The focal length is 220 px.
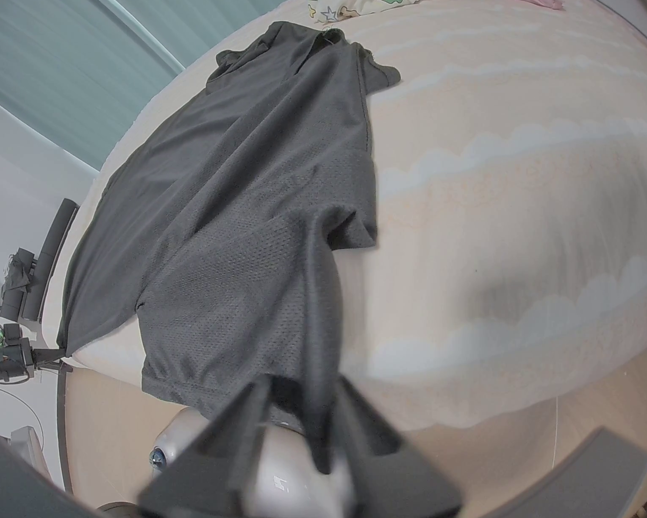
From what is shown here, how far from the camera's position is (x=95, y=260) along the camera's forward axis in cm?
22.5

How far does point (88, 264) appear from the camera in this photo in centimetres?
23.4

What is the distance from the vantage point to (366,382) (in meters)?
0.08

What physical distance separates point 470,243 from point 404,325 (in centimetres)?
4.1

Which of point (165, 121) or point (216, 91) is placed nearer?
point (216, 91)

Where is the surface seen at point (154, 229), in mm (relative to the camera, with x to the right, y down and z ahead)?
(-143, -26, 153)

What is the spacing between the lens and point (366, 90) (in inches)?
5.27

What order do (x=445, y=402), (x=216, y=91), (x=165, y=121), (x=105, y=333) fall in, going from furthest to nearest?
(x=165, y=121), (x=216, y=91), (x=105, y=333), (x=445, y=402)

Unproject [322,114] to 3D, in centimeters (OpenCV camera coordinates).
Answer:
(0.2, -9.6, 13.2)

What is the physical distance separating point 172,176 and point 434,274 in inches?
9.90

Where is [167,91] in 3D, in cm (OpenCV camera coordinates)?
(-69.8, -79.7, 71.1)

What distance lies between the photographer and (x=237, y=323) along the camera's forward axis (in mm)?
90

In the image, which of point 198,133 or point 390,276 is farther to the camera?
point 198,133

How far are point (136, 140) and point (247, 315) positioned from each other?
0.79m

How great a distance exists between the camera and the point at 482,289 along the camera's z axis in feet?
0.24

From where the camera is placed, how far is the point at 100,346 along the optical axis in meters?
0.16

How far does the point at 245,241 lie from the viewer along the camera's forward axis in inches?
3.53

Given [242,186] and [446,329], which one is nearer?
[446,329]

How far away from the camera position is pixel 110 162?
2.094 ft

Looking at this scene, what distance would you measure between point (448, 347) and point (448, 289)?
2.1cm

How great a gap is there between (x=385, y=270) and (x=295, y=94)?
13.6 centimetres

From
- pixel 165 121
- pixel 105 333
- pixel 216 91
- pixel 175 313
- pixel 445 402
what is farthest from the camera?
pixel 165 121

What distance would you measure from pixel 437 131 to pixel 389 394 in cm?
12.7
